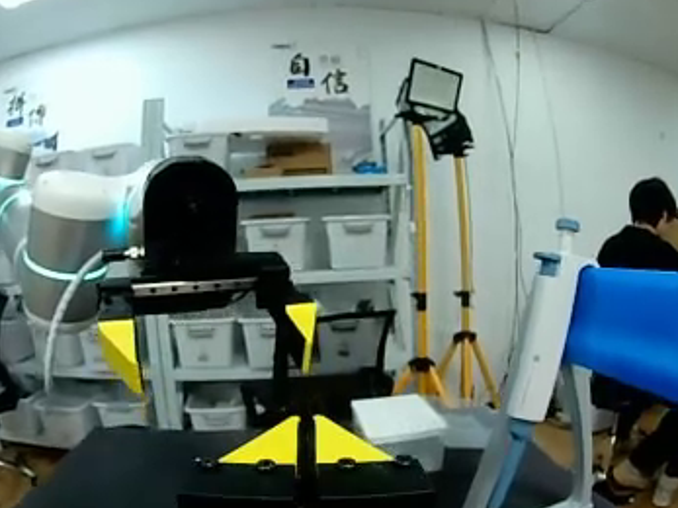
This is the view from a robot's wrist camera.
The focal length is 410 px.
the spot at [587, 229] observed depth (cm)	253
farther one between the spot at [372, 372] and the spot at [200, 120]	spot at [200, 120]
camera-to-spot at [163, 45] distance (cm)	222
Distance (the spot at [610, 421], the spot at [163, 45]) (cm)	318
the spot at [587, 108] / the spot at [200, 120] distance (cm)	271
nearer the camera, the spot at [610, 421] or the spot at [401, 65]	spot at [610, 421]
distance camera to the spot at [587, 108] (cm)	255
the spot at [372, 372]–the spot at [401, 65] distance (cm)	184
